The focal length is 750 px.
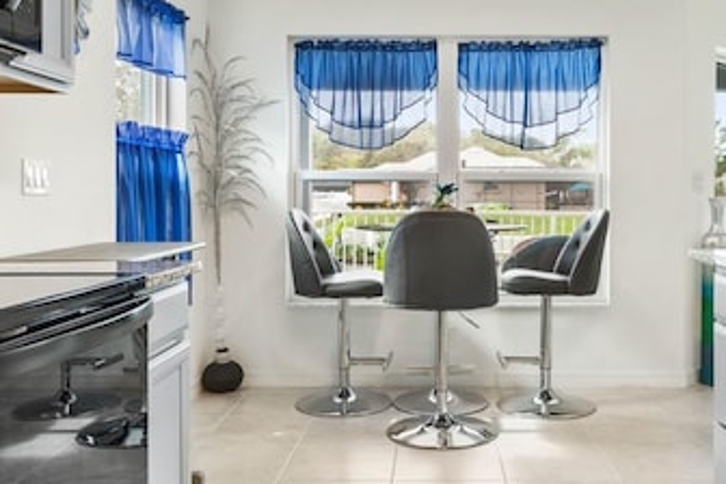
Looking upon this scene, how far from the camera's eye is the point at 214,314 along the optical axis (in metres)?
4.44

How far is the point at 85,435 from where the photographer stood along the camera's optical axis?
1.48 m

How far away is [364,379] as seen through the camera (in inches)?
177

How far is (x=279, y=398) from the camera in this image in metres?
4.24

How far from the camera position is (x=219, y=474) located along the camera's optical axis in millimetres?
3119

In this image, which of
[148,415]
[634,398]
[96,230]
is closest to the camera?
[148,415]

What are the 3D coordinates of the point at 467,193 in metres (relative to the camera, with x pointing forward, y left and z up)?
(4.47, -0.64, 0.30)

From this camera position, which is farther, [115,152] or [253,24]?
[253,24]

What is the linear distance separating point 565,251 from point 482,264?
979mm

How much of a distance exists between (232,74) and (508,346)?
7.41ft

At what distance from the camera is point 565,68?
4.29 metres

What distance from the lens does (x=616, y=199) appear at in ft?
14.0

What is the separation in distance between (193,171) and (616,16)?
256cm

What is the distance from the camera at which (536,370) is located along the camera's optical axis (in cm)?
433

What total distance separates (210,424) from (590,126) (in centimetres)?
268

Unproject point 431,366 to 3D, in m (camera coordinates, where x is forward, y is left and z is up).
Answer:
(4.40, -0.41, -0.72)

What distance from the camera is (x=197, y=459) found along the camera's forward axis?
10.8 ft

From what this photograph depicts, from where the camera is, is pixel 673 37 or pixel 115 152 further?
pixel 673 37

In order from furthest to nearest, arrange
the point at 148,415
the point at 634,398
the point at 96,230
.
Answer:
the point at 634,398 > the point at 96,230 > the point at 148,415

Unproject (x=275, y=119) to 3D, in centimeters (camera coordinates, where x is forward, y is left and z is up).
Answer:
(443, 50, 72)

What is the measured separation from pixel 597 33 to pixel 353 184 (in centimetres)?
170

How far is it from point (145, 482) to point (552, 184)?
3.23 m

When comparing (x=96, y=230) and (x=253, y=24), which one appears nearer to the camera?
(x=96, y=230)
